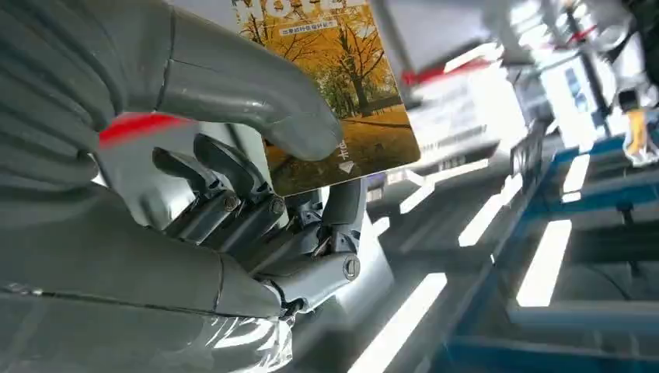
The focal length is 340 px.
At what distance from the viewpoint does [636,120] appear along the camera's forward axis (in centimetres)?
152.5

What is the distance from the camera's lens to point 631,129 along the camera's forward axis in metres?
1.563

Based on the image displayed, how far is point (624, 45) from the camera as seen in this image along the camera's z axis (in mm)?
1370

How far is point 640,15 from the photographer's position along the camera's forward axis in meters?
1.372

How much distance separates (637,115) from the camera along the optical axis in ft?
4.955
